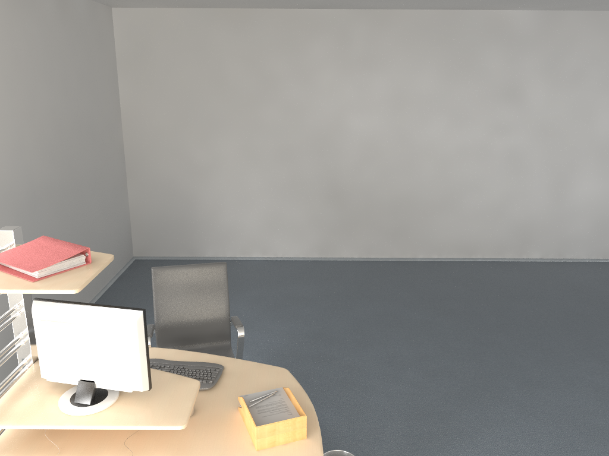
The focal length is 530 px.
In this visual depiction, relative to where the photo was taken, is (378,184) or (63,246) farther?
(378,184)

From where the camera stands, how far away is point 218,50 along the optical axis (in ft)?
19.9

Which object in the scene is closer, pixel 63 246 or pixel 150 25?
pixel 63 246

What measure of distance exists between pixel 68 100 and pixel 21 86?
2.70 feet

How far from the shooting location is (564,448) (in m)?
3.31

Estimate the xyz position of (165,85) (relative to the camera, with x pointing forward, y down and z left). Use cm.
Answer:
(617, -167, 162)

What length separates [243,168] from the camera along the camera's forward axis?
21.1 feet

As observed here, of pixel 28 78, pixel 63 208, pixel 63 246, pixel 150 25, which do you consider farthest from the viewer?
pixel 150 25

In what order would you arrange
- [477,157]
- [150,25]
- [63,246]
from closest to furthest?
[63,246]
[150,25]
[477,157]

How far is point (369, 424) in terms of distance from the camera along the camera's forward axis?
3538 mm

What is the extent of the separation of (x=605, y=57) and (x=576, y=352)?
362 cm

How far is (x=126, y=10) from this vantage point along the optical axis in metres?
5.94

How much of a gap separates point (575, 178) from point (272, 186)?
3725 mm

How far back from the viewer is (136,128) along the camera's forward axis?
20.7 ft

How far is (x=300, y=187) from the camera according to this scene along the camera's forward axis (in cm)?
650

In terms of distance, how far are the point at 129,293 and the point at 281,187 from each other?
7.09 feet

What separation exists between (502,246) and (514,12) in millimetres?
2779

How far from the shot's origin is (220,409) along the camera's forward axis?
2.48 meters

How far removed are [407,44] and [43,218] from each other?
4.25 metres

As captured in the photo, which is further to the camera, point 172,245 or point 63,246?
point 172,245

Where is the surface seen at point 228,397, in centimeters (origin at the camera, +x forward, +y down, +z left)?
(257, 83, 37)

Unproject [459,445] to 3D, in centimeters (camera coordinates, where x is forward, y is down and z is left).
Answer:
(334, 138, -98)

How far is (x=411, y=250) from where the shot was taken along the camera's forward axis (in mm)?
6721
